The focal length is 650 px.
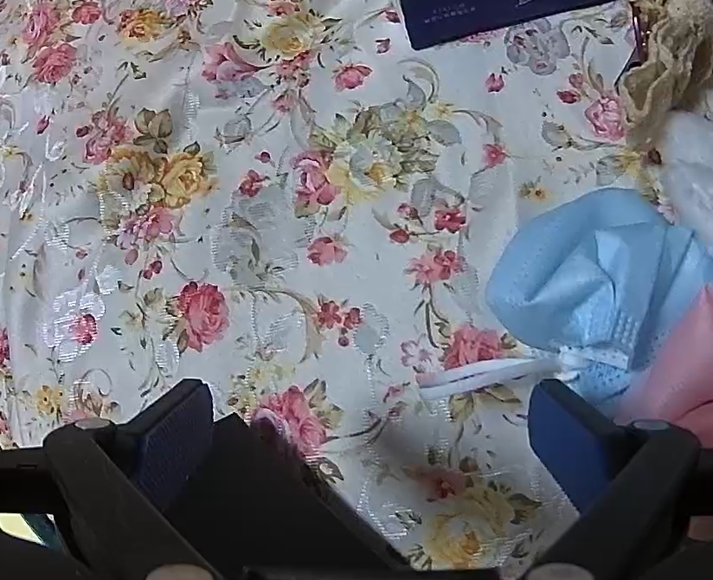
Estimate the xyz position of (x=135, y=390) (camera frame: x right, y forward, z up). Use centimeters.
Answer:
(-8.2, 23.1, -3.8)

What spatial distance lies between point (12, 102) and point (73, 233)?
0.097 metres

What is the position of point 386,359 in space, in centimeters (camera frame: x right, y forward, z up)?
(1.0, 21.6, -2.3)

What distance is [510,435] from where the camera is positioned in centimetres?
19.8

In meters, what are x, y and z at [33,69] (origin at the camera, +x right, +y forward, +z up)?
(-0.167, 0.289, 0.110)

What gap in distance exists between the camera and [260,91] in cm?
26.5

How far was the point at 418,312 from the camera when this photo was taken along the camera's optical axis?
21.8 cm

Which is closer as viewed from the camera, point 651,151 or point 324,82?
point 651,151

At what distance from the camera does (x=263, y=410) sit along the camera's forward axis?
0.220m

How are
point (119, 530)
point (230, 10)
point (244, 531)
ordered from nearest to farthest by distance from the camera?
point (119, 530)
point (244, 531)
point (230, 10)

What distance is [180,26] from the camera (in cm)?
28.0

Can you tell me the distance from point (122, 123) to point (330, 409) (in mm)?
153

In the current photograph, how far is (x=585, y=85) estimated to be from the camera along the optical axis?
0.235 m

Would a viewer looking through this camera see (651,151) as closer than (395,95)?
Yes

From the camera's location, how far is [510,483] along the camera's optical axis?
0.637ft

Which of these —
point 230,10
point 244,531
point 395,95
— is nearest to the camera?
point 244,531

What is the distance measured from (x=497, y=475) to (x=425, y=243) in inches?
3.28

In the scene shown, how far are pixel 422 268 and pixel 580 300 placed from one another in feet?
0.237

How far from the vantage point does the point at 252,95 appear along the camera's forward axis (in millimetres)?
264

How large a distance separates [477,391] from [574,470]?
91 mm

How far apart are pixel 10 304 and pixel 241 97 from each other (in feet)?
0.447

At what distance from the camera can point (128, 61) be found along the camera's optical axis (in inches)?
10.98

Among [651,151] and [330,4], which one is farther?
[330,4]
